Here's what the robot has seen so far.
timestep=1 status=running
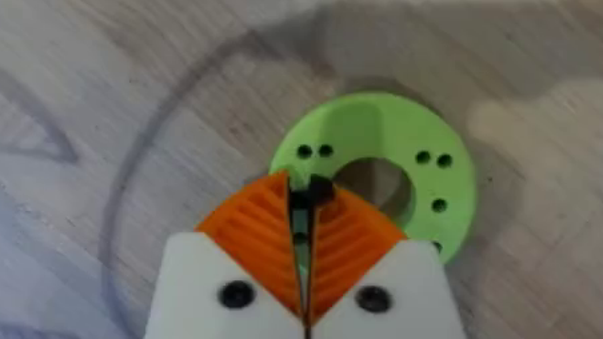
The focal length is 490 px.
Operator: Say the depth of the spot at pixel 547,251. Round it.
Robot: approx. 22 cm
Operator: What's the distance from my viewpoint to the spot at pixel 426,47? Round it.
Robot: approx. 21 cm
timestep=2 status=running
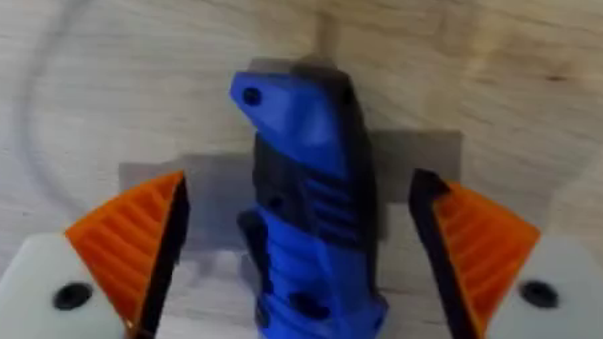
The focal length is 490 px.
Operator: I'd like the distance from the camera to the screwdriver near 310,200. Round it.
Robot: approx. 18 cm
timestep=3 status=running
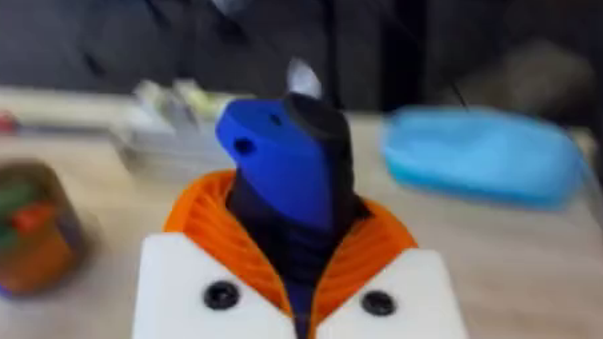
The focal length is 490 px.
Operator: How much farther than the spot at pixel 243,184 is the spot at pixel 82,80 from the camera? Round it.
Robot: approx. 234 cm
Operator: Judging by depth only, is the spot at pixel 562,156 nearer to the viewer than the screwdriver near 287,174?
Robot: no
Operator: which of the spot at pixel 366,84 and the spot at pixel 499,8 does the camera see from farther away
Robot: the spot at pixel 499,8
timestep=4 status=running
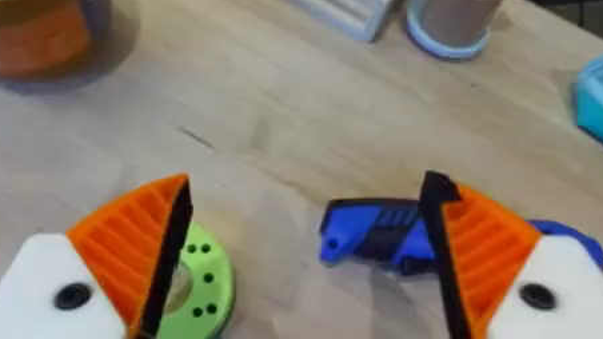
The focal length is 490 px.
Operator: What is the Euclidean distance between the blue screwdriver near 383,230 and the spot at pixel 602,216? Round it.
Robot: approx. 21 cm
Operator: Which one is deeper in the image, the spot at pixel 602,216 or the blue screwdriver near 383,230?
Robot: the spot at pixel 602,216
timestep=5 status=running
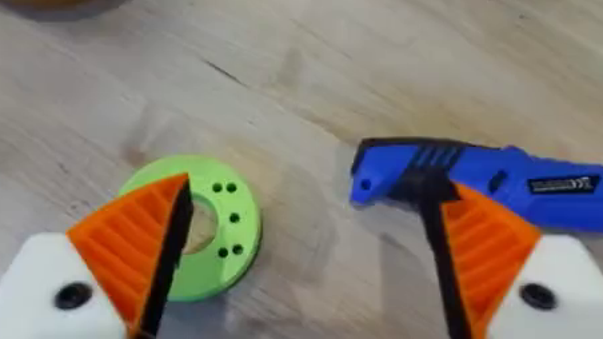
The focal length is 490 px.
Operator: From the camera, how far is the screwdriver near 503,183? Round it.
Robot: approx. 30 cm
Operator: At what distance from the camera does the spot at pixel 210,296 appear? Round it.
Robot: approx. 30 cm
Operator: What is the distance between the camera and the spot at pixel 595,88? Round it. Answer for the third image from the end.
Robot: approx. 217 cm
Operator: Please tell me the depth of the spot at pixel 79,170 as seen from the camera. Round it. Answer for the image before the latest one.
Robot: approx. 34 cm
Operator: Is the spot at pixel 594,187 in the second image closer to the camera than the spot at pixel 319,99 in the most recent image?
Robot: yes
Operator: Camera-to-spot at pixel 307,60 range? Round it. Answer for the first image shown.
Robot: approx. 21 cm
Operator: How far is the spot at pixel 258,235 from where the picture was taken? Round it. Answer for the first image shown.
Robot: approx. 16 cm
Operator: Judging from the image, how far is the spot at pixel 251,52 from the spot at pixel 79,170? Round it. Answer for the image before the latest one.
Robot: approx. 17 cm
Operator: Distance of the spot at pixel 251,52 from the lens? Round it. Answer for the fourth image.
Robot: approx. 41 cm
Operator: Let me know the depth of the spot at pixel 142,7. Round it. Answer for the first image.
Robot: approx. 21 cm
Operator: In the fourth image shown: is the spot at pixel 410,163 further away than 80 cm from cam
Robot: no
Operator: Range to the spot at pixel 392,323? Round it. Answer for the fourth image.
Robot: approx. 34 cm
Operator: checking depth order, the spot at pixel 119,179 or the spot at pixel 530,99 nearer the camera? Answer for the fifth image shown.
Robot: the spot at pixel 119,179
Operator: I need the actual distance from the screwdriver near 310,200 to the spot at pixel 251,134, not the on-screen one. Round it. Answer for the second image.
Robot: approx. 4 cm
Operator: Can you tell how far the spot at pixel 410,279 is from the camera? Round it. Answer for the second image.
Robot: approx. 24 cm
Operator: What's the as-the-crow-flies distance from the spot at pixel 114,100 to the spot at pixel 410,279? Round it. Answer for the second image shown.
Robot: approx. 16 cm
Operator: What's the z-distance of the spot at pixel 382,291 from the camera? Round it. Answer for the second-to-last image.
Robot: approx. 34 cm
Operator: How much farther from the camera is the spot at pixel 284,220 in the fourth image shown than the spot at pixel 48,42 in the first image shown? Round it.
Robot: 14 cm
